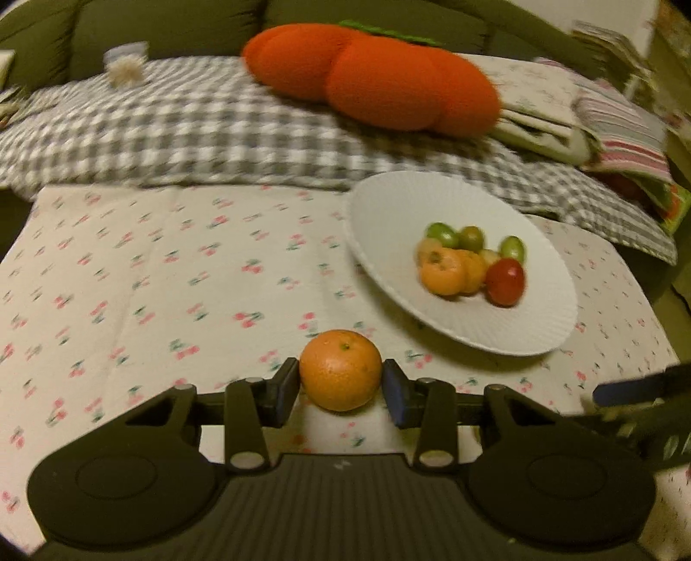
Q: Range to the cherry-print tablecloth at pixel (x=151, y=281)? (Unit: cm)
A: Maybe 21.1 cm.
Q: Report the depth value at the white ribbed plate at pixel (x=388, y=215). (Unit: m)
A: The camera is 0.270 m from the white ribbed plate at pixel (x=388, y=215).
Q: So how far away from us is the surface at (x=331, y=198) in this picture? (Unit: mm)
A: The depth is 312 mm.
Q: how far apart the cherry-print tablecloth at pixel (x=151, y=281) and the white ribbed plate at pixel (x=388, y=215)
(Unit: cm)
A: It comes to 20.0 cm.
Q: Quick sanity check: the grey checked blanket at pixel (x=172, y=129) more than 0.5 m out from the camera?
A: no
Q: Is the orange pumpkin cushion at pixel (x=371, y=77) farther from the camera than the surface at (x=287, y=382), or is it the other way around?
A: The orange pumpkin cushion at pixel (x=371, y=77) is the farther one.
